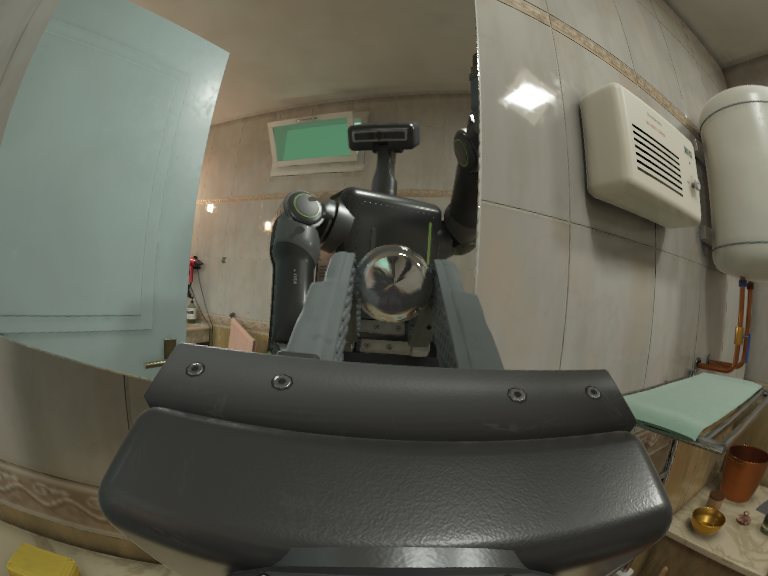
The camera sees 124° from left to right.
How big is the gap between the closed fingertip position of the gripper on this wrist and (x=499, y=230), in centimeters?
38.9

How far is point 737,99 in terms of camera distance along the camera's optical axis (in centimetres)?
51.4

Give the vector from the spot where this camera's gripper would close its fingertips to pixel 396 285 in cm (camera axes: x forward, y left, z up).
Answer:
(-1.9, -0.1, -0.5)

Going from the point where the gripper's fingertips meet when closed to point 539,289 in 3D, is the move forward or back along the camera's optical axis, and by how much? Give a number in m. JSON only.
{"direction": "forward", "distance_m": 0.370}

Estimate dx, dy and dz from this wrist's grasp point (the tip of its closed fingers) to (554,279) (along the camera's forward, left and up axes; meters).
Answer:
(0.381, -0.281, 0.008)

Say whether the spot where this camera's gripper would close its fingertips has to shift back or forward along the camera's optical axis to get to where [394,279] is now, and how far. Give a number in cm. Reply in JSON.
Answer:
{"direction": "back", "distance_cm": 1.9}

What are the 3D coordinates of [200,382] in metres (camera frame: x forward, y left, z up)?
(0.067, 0.039, -0.020)

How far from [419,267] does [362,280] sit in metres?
0.024

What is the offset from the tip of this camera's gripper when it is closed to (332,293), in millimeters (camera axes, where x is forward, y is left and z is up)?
(-39, 22, -8)

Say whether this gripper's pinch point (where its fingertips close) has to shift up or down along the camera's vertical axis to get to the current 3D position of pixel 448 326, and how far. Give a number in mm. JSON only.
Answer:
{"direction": "down", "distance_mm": 19}

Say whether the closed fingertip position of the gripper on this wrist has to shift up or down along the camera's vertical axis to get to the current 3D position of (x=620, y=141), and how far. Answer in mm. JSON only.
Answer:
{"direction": "up", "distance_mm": 244}

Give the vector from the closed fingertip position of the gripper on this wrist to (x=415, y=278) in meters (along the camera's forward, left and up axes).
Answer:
(-0.017, -0.009, -0.002)

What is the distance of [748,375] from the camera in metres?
1.004

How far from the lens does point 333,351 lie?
0.100 metres

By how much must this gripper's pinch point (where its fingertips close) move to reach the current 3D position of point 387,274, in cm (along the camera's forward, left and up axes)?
(-1.8, 0.3, -0.1)

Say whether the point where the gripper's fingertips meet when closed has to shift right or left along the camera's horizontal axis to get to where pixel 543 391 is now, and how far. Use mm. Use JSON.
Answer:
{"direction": "right", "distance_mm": 32}

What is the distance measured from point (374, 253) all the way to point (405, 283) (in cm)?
1.9

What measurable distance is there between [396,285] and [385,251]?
0.050ft

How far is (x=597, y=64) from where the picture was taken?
1.966ft

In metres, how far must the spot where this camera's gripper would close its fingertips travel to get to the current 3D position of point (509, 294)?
0.397
